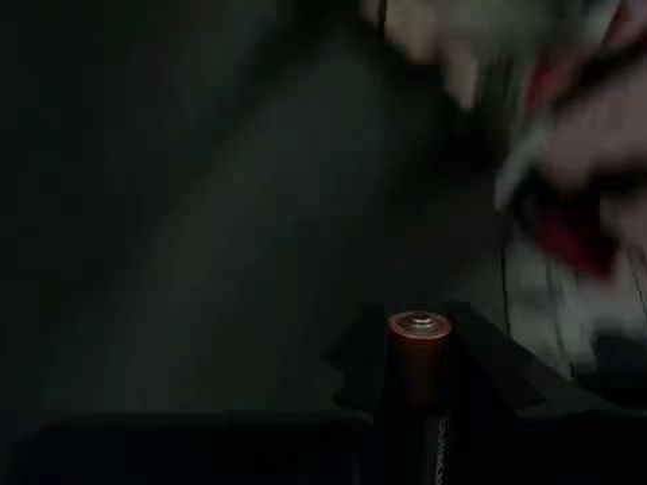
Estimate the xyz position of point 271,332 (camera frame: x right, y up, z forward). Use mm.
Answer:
(-38, -68, 335)

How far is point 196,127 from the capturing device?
14.71 inches

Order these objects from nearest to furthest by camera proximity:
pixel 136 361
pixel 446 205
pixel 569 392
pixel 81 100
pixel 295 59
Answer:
1. pixel 569 392
2. pixel 136 361
3. pixel 81 100
4. pixel 295 59
5. pixel 446 205

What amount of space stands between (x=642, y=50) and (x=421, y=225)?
0.432 metres

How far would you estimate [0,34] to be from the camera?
1.010ft

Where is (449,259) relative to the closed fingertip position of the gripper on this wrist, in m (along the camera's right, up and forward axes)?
(0.134, -0.001, 0.415)

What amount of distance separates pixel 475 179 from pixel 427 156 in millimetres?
111

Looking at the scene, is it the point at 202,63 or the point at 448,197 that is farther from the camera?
the point at 448,197

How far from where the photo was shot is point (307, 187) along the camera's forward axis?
424 millimetres

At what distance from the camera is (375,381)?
6.6 centimetres

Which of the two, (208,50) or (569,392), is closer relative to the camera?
(569,392)

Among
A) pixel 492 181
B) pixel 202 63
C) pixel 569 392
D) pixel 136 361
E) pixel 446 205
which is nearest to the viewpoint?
pixel 569 392

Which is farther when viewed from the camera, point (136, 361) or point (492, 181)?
point (492, 181)

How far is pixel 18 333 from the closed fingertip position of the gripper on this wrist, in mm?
230

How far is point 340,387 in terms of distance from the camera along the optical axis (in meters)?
0.064

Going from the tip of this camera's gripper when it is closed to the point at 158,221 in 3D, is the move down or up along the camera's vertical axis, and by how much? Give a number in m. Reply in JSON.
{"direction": "up", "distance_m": 0.035}

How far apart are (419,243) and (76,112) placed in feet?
1.142

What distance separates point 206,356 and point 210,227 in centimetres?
9.9

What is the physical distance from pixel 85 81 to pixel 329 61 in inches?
11.53

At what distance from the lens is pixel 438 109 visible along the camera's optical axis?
0.676m

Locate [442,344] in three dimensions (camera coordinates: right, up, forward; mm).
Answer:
(24, -20, 84)

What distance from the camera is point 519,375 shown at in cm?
6.5

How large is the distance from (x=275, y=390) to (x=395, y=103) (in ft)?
1.420

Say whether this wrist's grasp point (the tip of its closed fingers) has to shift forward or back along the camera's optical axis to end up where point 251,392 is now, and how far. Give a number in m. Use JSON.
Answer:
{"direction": "forward", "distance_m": 0.198}

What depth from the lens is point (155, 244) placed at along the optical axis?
311 mm

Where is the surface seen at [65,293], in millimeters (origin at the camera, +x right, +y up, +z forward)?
(-148, -29, 266)

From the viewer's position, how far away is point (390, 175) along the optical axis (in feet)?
1.700
